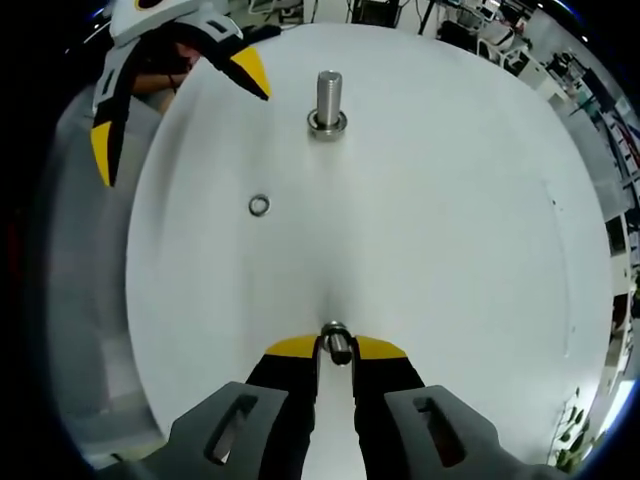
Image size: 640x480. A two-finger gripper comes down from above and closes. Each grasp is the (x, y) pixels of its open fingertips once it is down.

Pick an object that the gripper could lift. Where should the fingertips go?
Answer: [[300, 101], [357, 108]]

